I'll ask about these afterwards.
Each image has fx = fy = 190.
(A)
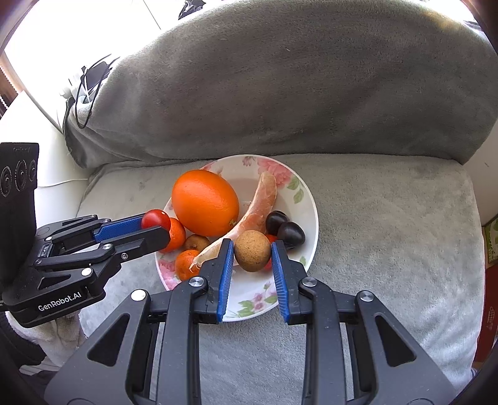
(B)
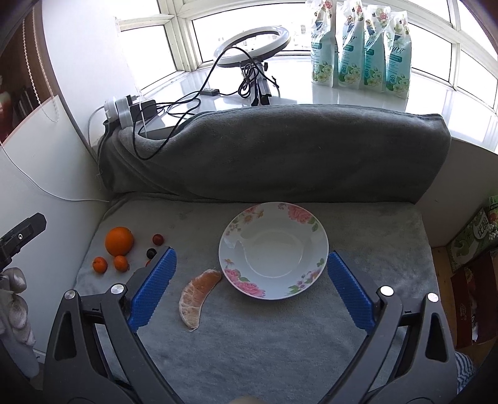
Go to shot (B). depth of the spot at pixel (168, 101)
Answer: The depth of the spot at pixel (168, 101) is 45.8 cm.
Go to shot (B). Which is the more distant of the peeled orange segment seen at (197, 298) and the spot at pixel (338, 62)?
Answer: In terms of distance to the camera, between the peeled orange segment seen at (197, 298) and the spot at pixel (338, 62) the larger belongs to the spot at pixel (338, 62).
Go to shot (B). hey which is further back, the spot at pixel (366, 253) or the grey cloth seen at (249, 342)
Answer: Depth comparison of the spot at pixel (366, 253) and the grey cloth seen at (249, 342): the farther is the spot at pixel (366, 253).
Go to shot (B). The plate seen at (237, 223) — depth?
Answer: The plate seen at (237, 223) is at a depth of 34.7 cm.
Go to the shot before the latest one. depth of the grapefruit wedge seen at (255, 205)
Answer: The distance from the camera to the grapefruit wedge seen at (255, 205) is 17.7 cm.
